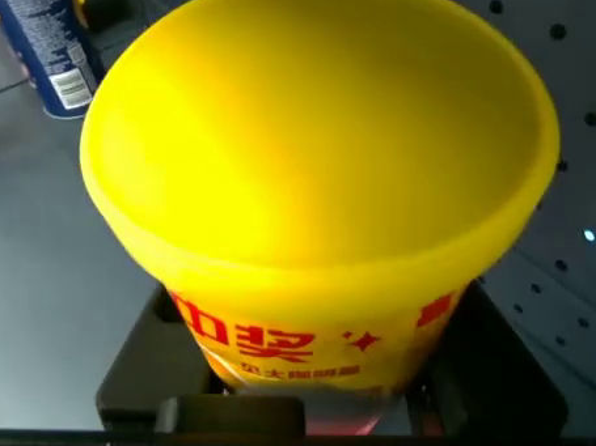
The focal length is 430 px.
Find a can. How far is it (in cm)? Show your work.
Position in the image: (33, 7)
Edges: (14, 52), (80, 14)
Apparent size = √((80 - 14)² + (52 - 14)²) = 76 px
True size ≈ 5.7 cm
Distance = focal length × true size / apparent size = 430 × 5.7 / 76 = 32.2 cm
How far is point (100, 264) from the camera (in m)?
0.282
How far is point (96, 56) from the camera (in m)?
0.366
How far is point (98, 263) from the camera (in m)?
0.282
